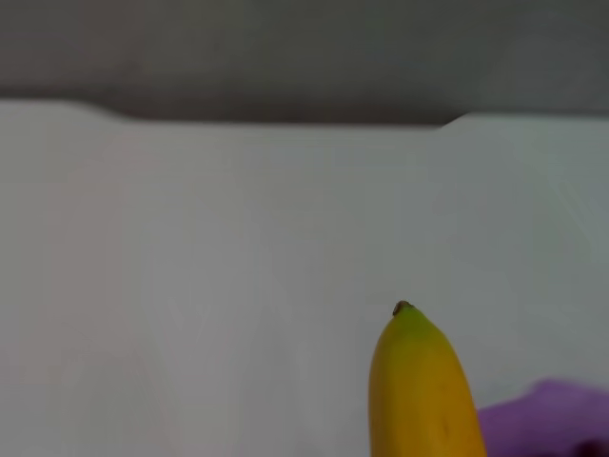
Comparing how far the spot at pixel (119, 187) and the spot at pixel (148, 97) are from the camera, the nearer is the spot at pixel (119, 187).
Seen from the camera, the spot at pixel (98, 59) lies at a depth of forty-six centimetres.
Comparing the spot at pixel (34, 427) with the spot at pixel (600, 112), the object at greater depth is the spot at pixel (600, 112).
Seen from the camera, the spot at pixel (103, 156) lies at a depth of forty-five centimetres.
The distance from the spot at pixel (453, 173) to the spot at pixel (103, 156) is thirty-three centimetres.
